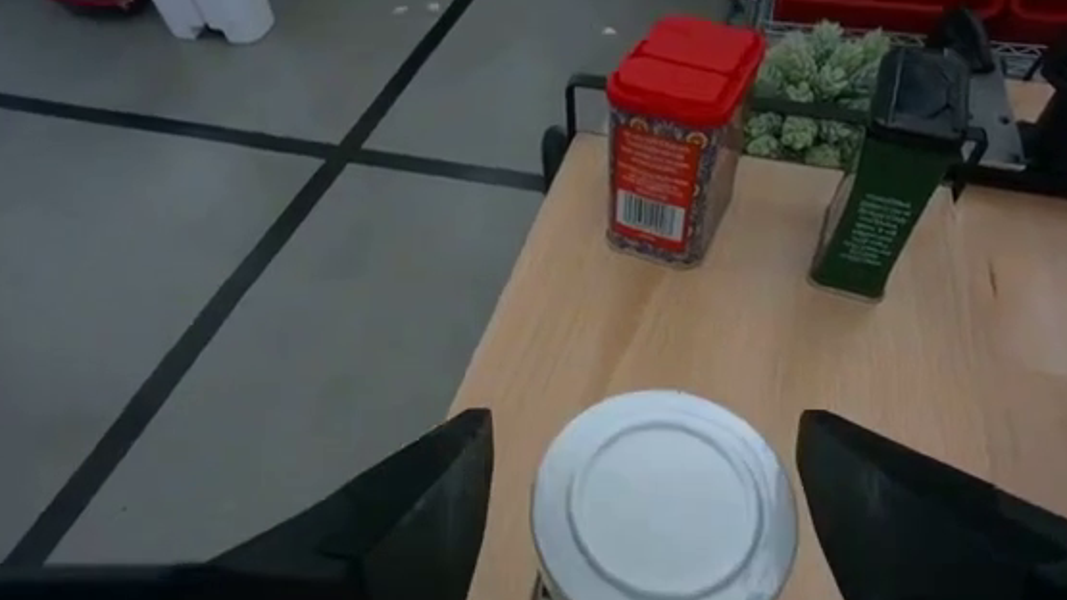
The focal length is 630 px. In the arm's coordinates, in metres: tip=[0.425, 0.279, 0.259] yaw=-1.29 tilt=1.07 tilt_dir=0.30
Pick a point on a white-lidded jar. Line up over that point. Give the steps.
White-lidded jar: pixel (664, 514)
Spot straight below the gripper: (650, 440)
Error right in the picture ~ 0.001 m
Error up in the picture ~ -0.015 m
Picture right, in the arm's axes = (cos(yaw), sin(yaw)) = (cos(-1.29), sin(-1.29)) = (0.277, -0.961)
Picture up, in the arm's axes = (-sin(yaw), cos(yaw)) = (0.961, 0.277)
Move = error right * picture right + error up * picture up = 0.001 * (0.277, -0.961) + (-0.015) * (0.961, 0.277) = (-0.014, -0.005) m
Goal = tip + move = (0.425, 0.279) + (-0.014, -0.005) = (0.411, 0.274) m
Length of the move = sqrt((-0.014)**2 + (-0.005)**2) = 0.015 m
Lined up before the move (within 0.02 m)? 0.015 < 0.02, so yes
